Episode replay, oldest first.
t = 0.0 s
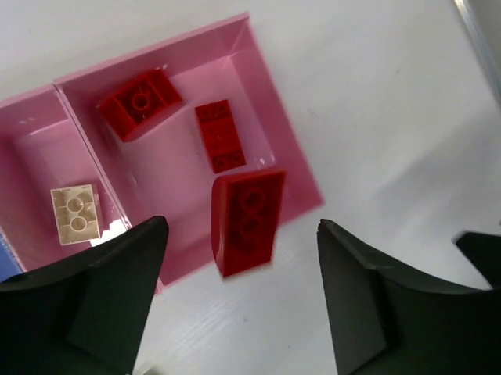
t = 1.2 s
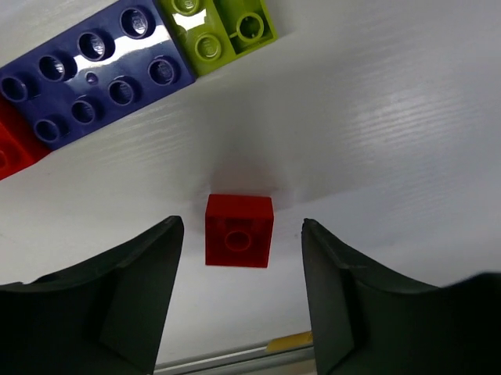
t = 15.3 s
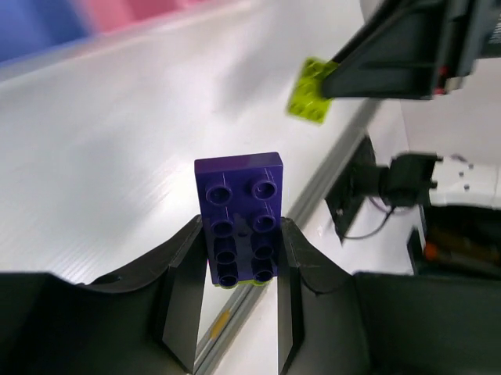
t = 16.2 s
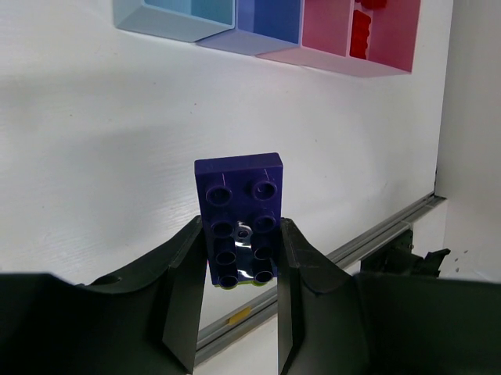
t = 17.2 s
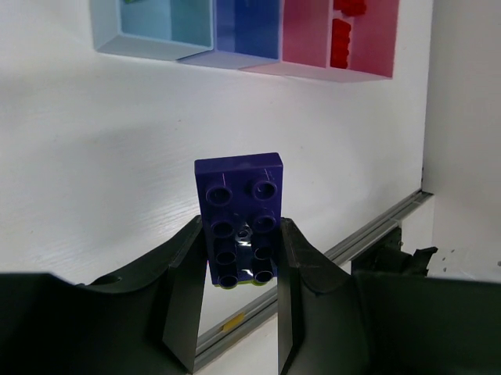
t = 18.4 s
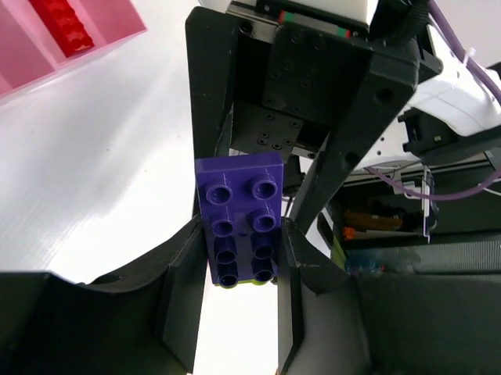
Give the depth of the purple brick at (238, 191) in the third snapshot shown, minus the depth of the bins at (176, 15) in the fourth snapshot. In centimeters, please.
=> -10.4 cm
